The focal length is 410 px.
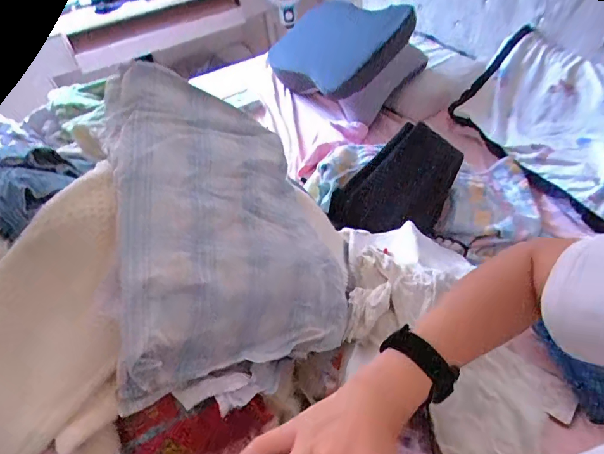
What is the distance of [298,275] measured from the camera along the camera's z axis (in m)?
0.567

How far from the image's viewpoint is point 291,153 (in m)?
1.384

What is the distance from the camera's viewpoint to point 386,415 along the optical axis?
30.3cm

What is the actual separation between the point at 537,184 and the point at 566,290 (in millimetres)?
961

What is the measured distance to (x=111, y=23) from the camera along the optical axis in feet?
7.327

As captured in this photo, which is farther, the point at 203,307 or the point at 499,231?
the point at 499,231

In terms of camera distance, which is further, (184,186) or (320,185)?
(320,185)

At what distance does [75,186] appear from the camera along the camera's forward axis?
0.457 m

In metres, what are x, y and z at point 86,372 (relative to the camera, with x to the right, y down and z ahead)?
(-0.257, 0.173, 0.484)

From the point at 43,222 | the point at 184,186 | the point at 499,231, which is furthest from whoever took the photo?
the point at 499,231

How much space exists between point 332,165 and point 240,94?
101.7cm

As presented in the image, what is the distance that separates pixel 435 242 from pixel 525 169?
461mm

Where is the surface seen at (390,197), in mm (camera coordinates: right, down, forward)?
(235, -78, 1072)

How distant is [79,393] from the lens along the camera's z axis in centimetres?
48.4

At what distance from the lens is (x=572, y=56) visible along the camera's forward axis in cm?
134.5

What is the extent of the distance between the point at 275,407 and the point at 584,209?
2.990 feet

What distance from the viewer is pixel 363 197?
3.541 feet

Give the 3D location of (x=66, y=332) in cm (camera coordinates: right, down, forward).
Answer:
(-27.4, 12.3, 47.4)

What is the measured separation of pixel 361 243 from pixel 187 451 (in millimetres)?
489

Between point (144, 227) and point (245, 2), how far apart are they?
7.490ft

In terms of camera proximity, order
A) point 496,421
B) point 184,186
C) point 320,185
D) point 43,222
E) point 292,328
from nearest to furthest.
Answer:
1. point 43,222
2. point 184,186
3. point 292,328
4. point 496,421
5. point 320,185

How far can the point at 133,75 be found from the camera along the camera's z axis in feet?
1.874

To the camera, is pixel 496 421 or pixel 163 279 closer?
pixel 163 279
